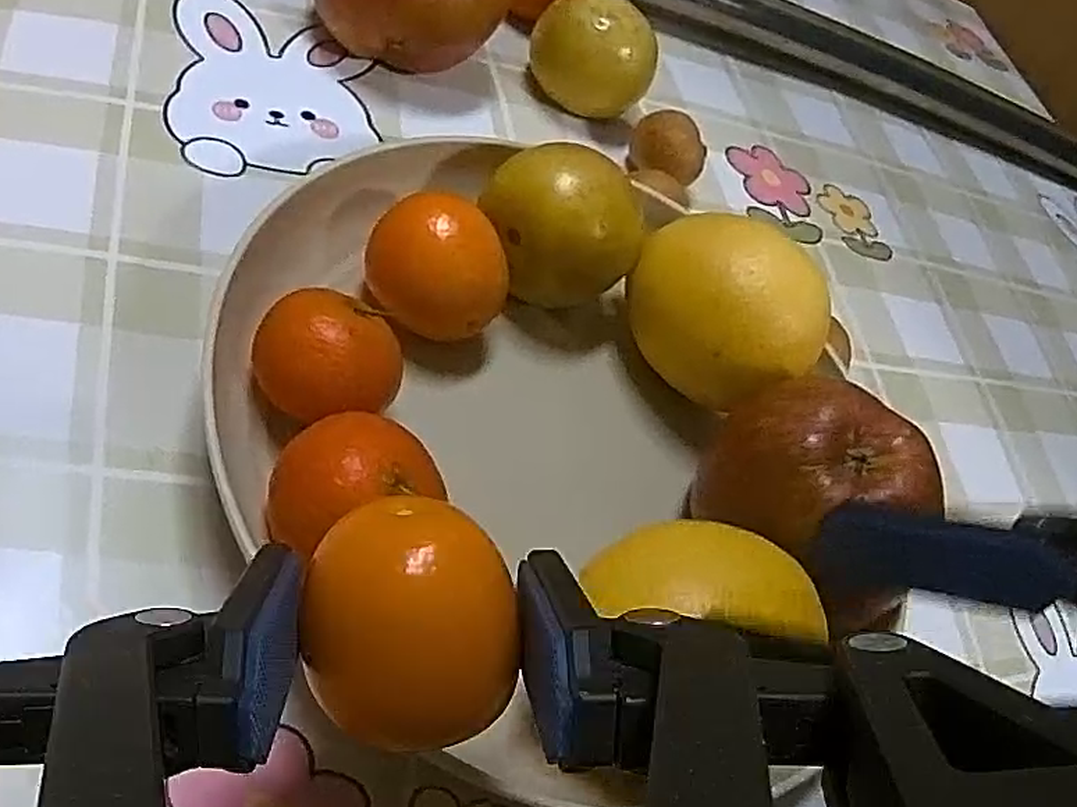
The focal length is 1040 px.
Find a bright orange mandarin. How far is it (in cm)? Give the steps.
Position in the image: (411, 624)
Opposite edges: (410, 494), (410, 752)
Span in pixels = 752 - 494 = 258 px
True span ≈ 3.6 cm
Depth = focal length * true span / span in pixels = 1040 * 3.6 / 258 = 14.5 cm
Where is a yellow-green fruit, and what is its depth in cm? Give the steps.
Position in the image: (564, 224)
Opposite edges: (541, 144), (593, 302)
Span in pixels = sqrt((593 - 541)^2 + (302 - 144)^2) = 166 px
True span ≈ 4.6 cm
Depth = focal length * true span / span in pixels = 1040 * 4.6 / 166 = 28.8 cm
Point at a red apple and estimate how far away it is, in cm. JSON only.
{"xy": [821, 457], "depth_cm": 22.9}
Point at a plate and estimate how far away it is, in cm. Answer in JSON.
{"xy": [536, 470], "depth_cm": 26.5}
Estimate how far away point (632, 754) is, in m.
0.101
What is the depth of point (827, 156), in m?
0.433
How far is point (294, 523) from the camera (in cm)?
20.4
